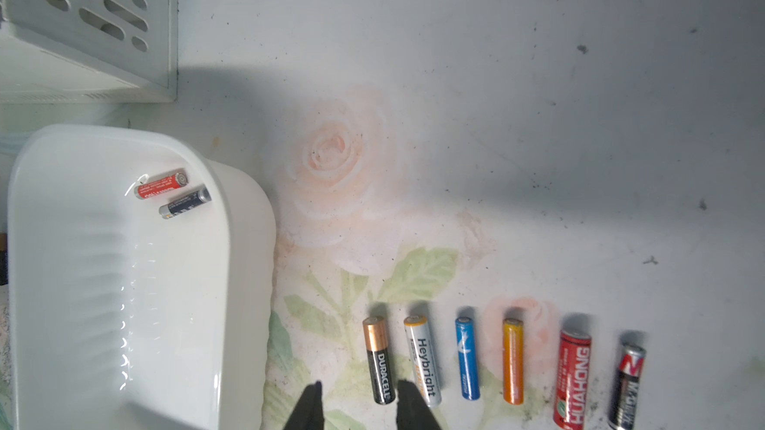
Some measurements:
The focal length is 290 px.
Input: How far forward along the tool axis does the Duracell battery at (375, 336) sit relative to the gripper's fingertips, in cm?
Output: Roughly 6.8 cm
Input: Please state the horizontal and vertical adjustment that aligns the gripper's axis with the red battery at (173, 181). (in cm)
Output: Left by 13.2 cm; up by 1.9 cm
Input: Distance between end-effector fingertips and the orange battery at (511, 328), in cm?
Output: Roughly 11.0 cm
Input: Looking at the image, how far left or right of the fingertips is the Duracell battery at (375, 336), in cm?
Output: Right by 1.5 cm
